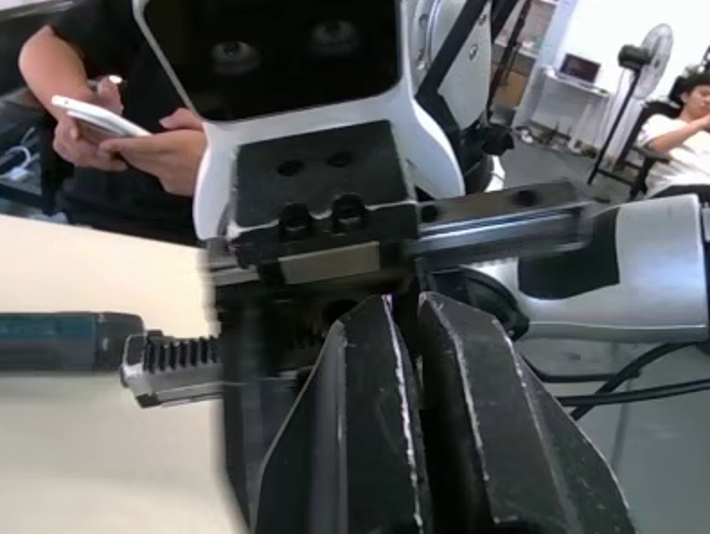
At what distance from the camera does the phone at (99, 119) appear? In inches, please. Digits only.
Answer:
34.1
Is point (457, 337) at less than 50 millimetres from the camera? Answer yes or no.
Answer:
No.
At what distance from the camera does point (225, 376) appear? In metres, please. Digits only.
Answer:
0.140
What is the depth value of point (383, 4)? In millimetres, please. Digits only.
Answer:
116
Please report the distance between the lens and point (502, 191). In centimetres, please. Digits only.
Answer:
14.6
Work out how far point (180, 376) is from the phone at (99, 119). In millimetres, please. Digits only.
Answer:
790
